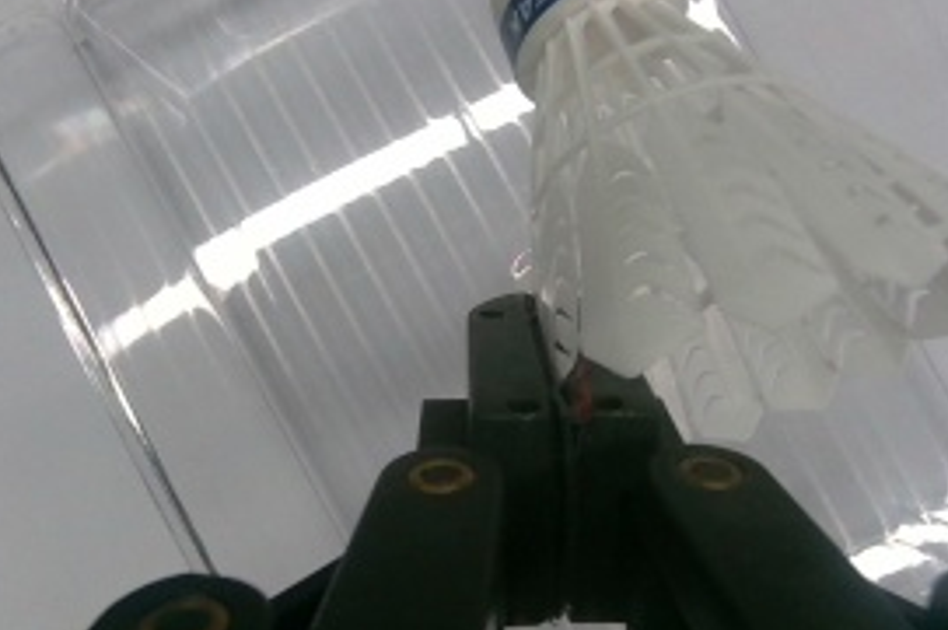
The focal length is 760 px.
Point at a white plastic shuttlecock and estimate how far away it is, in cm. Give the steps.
Pixel: (757, 250)
Edges: (603, 363), (794, 91)
Size in pixels = √((794 - 603)² + (363 - 91)²) = 332 px
Actual size ≈ 4.1 cm
Depth = focal length · actual size / size in pixels = 760 · 4.1 / 332 = 9.4 cm
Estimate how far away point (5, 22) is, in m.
0.198
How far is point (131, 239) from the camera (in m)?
0.196
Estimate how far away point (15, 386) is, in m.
0.197
